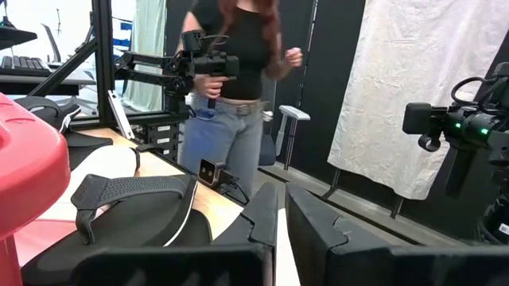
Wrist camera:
Would the strap at x=101, y=191 mostly fit inside a crop of the image's right half?
no
Suppose the image is mirrored across its vertical midline. Is the strap at x=101, y=191 then left or right of centre?
right
Assuming grippers parked at each side edge of the image and the closer one picks things up, will the left gripper pick up the black slide at x=144, y=222?
yes
